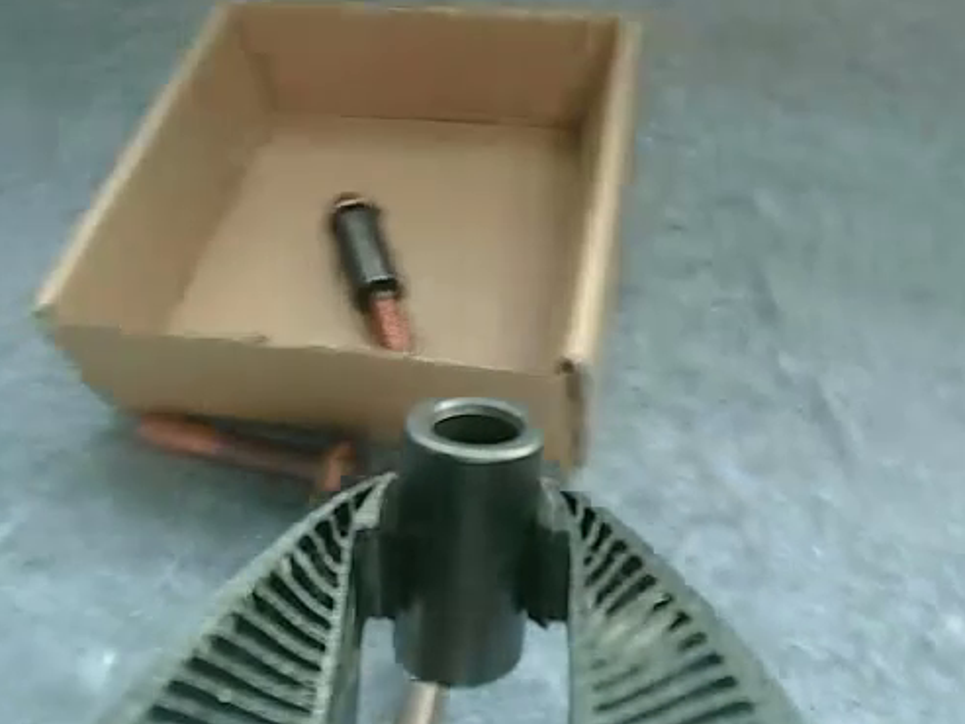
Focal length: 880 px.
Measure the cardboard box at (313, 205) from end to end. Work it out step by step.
Real size: about 15.6 cm
Opposite edges: (109, 179), (616, 244)
Apparent size = sqrt((616 - 109)^2 + (244 - 179)^2) = 511 px
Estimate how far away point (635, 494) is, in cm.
25.2
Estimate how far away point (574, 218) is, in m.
0.315
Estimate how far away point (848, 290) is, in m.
0.291
